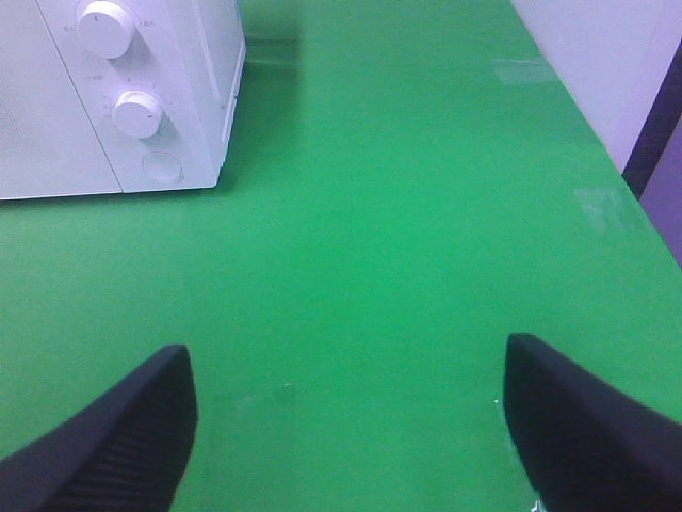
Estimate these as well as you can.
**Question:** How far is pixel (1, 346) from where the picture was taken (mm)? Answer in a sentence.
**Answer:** The camera sees pixel (1, 346) at a depth of 405 millimetres.

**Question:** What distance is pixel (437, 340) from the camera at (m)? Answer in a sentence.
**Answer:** Along the camera's viewing axis, pixel (437, 340) is 0.410 metres out.

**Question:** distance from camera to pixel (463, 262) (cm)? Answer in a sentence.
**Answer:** From where the picture was taken, pixel (463, 262) is about 46.5 centimetres away.

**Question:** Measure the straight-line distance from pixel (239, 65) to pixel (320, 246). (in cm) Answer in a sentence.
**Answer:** The 3D distance between pixel (239, 65) and pixel (320, 246) comes to 28.7 centimetres.

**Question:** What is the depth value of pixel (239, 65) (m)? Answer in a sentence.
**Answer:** The distance between the lens and pixel (239, 65) is 0.639 metres.

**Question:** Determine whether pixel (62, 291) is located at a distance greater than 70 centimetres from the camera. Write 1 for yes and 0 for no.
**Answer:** 0

